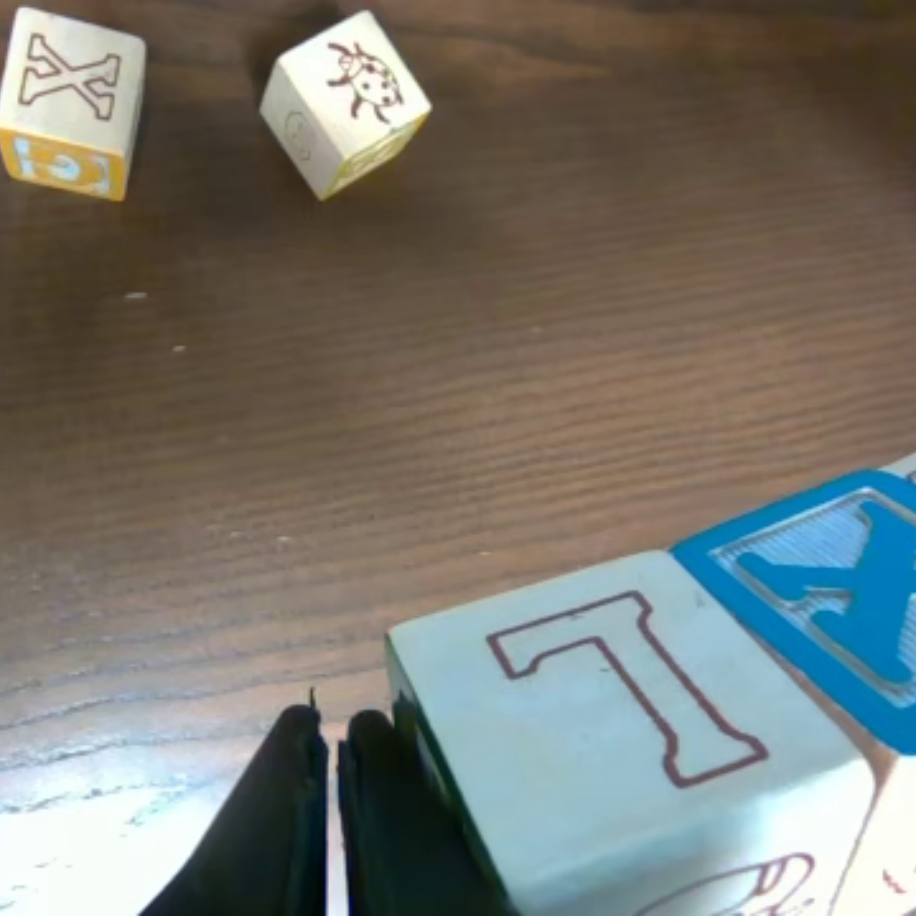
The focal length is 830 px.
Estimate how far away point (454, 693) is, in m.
0.074
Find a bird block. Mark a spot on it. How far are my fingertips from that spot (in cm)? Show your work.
Where the fingertips would meet: pixel (330, 752), depth ≈ 9.5 cm
Bird block: pixel (342, 105), depth ≈ 20.5 cm
Forward = object depth − fingertip depth = 20.5 − 9.5 = 11.0 cm
Right of the fingertips ≈ 0.2 cm
Down from the fingertips ≈ -12.2 cm
Straight-line distance = √(forward² + right² + down²) = √(11.0² + 0.2² + (-12.2)²) = 16.4 cm
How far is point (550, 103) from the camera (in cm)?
25.5
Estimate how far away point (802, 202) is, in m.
0.278
